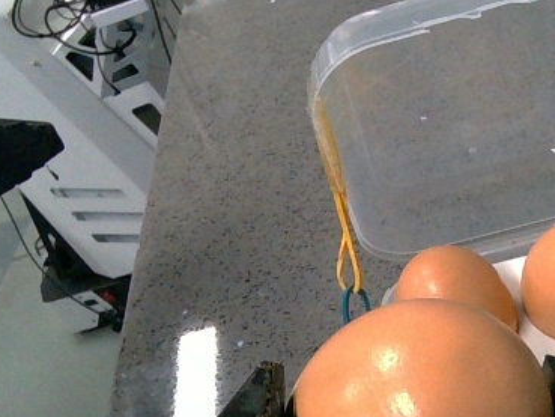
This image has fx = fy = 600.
Prompt: Measured from the camera, is pixel (83, 240) farther than pixel (217, 196)?
[1] Yes [2] No
Response: [1]

Prompt: the depth at pixel (467, 369)?
[1] 79 millimeters [2] 159 millimeters [3] 643 millimeters [4] 320 millimeters
Response: [1]

Prompt: In terms of distance from the camera, does pixel (193, 82) exceed pixel (36, 44)?
[1] Yes [2] No
Response: [2]

